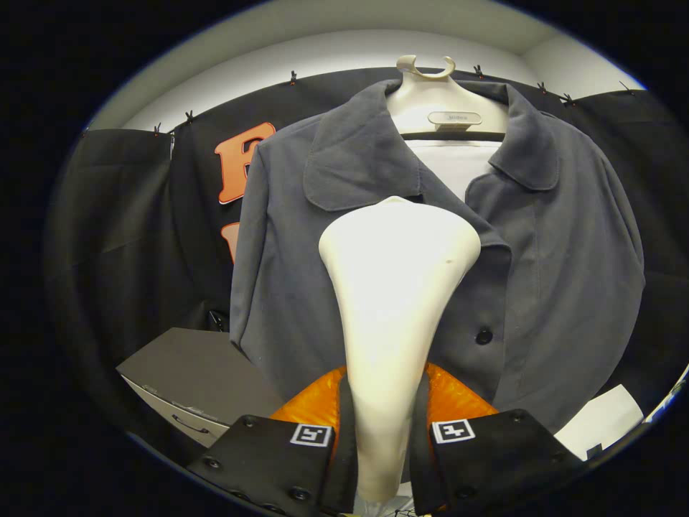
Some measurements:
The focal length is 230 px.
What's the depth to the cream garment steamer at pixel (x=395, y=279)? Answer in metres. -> roughly 0.111 metres
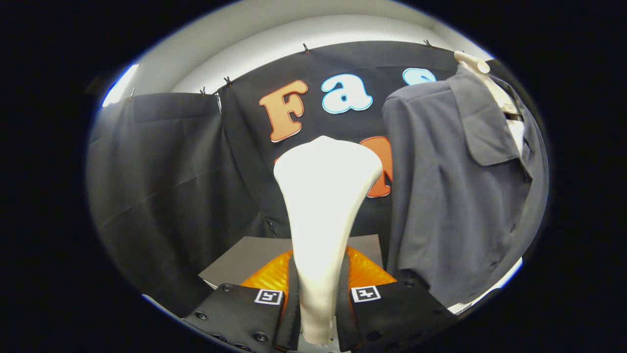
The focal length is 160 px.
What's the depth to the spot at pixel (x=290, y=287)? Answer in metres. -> roughly 0.075 metres
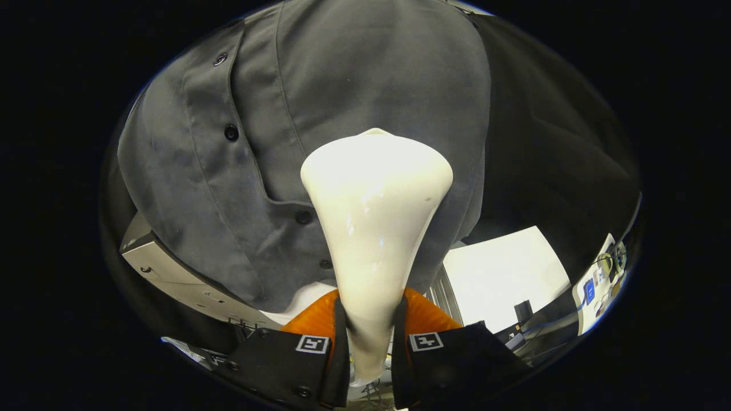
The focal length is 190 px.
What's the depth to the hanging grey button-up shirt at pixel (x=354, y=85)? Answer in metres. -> roughly 0.117 metres
